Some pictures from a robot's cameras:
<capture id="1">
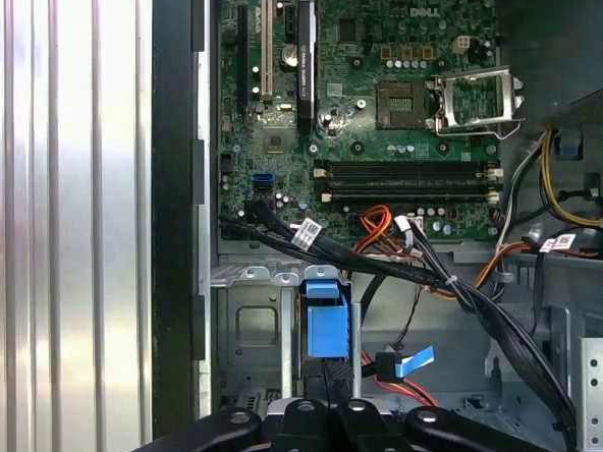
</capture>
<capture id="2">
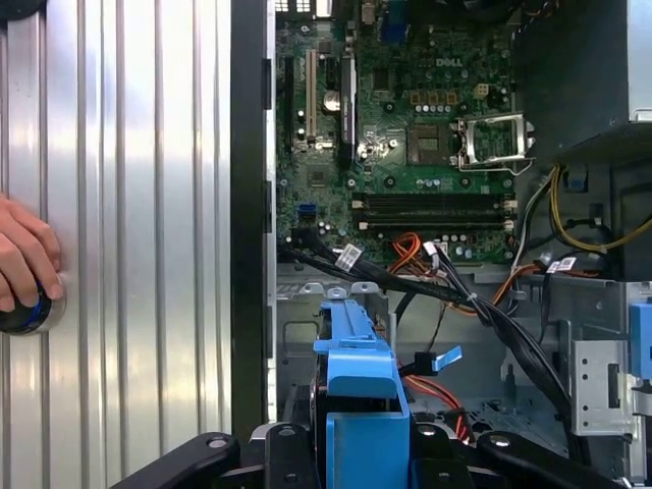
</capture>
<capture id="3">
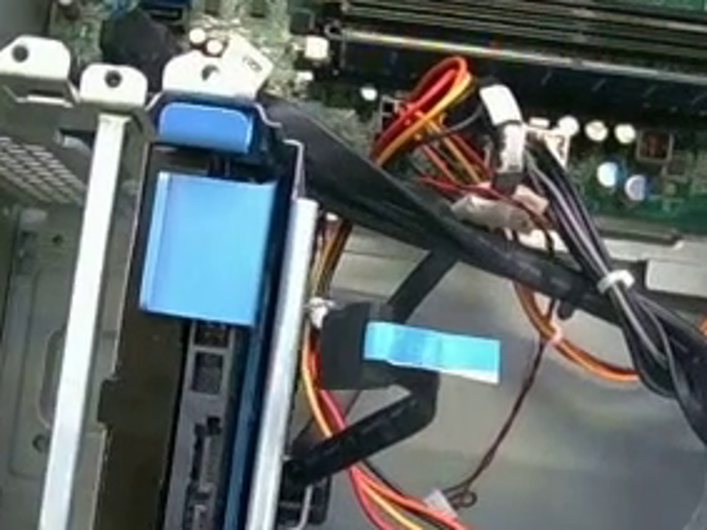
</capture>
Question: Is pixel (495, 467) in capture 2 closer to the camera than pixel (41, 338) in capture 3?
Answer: yep

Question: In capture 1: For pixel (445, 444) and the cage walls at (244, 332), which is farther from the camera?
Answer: cage walls at (244, 332)

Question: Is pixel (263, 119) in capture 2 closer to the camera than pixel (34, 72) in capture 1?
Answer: yep

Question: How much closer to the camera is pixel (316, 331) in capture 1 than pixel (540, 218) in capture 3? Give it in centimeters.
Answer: 6.9

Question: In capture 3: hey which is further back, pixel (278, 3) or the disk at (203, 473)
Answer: pixel (278, 3)

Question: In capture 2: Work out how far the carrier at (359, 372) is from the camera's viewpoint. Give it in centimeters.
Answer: 11.1

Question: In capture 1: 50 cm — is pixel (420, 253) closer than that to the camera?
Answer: yep

